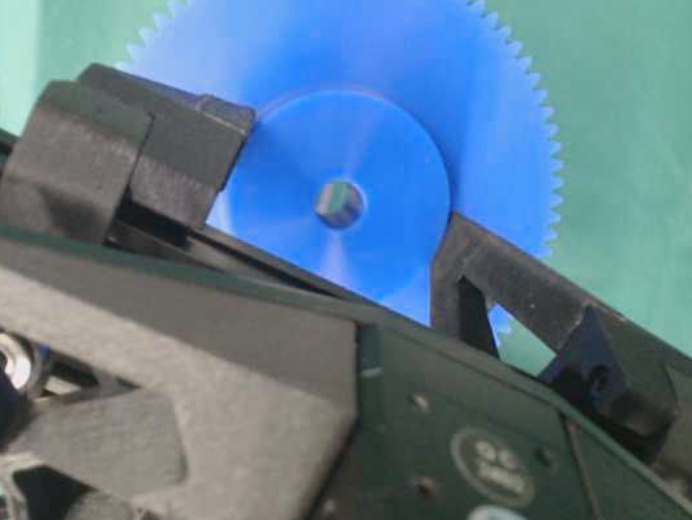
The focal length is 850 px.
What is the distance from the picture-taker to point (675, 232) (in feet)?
0.90

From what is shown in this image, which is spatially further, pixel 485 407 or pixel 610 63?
pixel 610 63

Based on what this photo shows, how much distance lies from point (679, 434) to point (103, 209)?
8.9 cm

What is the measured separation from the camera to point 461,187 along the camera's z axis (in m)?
0.18

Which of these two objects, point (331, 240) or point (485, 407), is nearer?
point (485, 407)

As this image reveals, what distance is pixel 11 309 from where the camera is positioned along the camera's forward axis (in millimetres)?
91

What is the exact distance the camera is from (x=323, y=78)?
0.555 ft

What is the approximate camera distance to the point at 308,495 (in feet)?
0.29

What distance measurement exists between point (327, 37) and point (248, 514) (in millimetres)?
106

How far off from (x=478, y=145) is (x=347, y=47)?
33 millimetres

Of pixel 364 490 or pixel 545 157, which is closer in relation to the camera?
pixel 364 490

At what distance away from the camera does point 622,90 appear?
0.27 m

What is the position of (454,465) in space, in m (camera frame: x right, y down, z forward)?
(0.011, 0.022, 0.089)

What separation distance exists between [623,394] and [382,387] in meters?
0.05

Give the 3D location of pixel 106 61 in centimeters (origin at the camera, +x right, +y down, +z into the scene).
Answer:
(-7.5, -6.2, 26.6)

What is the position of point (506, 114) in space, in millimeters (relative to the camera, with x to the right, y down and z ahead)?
(33, -30, 173)

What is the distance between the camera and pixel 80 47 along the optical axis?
26.4 cm

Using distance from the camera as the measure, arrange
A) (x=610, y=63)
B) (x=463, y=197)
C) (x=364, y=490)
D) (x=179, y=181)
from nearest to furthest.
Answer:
1. (x=364, y=490)
2. (x=179, y=181)
3. (x=463, y=197)
4. (x=610, y=63)

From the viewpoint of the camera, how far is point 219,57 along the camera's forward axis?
167mm

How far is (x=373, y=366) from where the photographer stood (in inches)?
3.85

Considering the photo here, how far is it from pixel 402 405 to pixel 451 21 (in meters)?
0.10

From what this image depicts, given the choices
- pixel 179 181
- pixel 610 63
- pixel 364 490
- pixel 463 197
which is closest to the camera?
pixel 364 490

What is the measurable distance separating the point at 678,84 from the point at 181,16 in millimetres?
168
